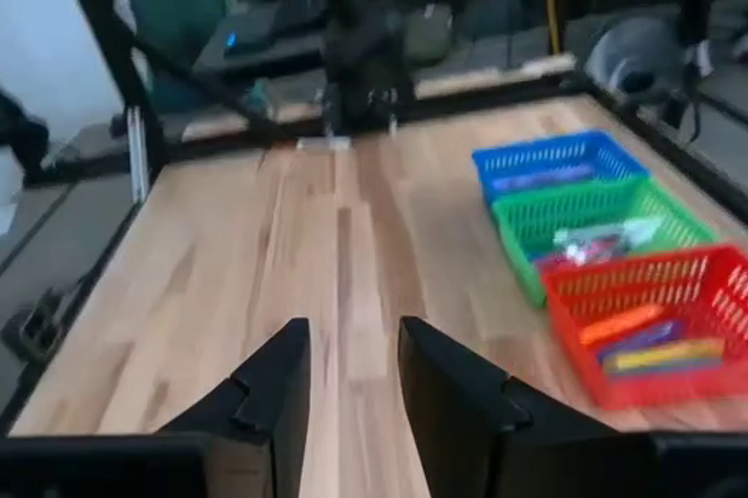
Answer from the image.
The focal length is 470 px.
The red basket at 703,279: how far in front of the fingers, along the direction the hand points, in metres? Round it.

0.25 metres

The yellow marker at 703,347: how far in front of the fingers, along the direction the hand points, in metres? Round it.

0.21 metres

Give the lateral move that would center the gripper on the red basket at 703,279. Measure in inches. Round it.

12 inches to the right

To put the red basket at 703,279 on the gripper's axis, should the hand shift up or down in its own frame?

Down

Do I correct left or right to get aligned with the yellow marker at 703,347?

Right

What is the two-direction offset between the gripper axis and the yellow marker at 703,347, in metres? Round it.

0.29 metres to the right, 0.13 metres down

